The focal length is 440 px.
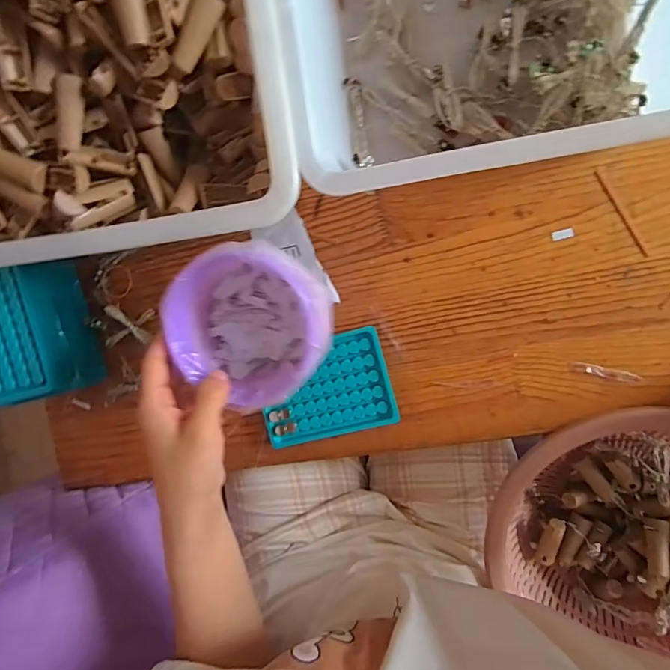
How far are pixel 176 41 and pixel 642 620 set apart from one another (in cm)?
63.4

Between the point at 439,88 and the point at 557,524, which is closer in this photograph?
the point at 439,88

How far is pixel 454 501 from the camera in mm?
458

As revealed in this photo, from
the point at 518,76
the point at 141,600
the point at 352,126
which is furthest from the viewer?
the point at 141,600

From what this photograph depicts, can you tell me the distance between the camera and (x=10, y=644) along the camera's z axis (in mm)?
334

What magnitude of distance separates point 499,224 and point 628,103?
12.6cm

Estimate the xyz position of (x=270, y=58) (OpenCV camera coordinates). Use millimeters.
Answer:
(-42, -183, 292)

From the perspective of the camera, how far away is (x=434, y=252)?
1.320 ft

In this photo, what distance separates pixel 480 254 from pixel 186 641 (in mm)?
388

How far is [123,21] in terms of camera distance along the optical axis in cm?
28.4

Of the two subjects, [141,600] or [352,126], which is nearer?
[352,126]

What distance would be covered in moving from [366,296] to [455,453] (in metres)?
0.196

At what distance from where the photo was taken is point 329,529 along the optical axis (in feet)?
1.537

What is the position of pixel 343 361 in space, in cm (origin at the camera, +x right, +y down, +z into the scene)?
(0.9, 2.6, 42.2)

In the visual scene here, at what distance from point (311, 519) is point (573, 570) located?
296 mm

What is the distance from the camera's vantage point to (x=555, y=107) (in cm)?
33.7

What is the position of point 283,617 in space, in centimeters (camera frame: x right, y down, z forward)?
(-4.6, 25.6, 39.8)

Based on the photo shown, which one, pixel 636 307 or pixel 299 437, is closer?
pixel 636 307

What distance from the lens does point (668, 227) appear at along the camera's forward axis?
35.4cm

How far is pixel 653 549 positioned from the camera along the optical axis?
0.404m

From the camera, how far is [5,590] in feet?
1.110

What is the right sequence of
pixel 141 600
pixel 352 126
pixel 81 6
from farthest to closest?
pixel 141 600 → pixel 352 126 → pixel 81 6

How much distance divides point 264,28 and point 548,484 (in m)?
0.499
